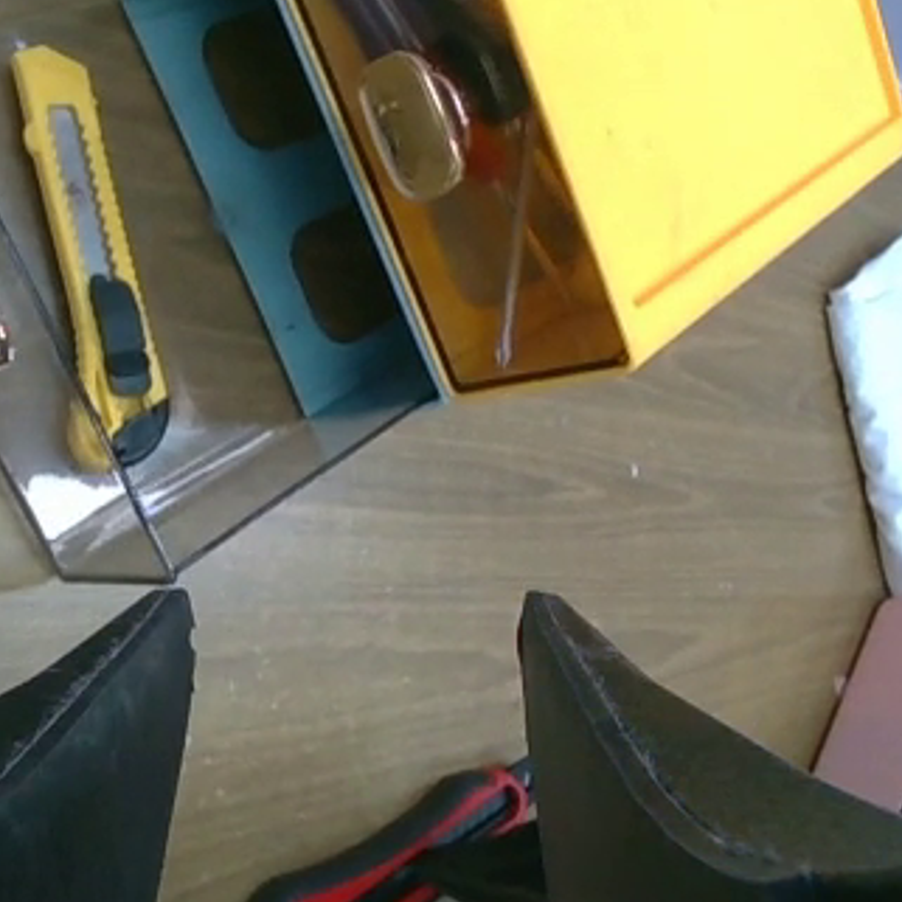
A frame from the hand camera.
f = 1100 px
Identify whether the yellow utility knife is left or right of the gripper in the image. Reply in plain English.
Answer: Left, I think.
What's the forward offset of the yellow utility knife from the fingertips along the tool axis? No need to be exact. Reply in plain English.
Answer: 16 cm in the pointing direction.
